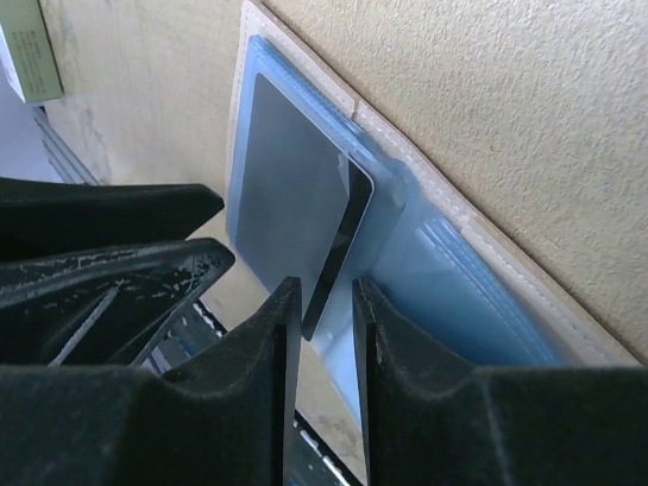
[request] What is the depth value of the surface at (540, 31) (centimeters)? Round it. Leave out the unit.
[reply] 8
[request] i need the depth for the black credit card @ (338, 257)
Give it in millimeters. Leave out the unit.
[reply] 145
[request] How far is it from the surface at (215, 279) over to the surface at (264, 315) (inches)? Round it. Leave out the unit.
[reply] 2
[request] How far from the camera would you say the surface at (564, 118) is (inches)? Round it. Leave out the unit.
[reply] 3
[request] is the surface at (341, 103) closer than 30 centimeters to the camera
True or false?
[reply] True.
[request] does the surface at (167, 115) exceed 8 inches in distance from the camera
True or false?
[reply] True.
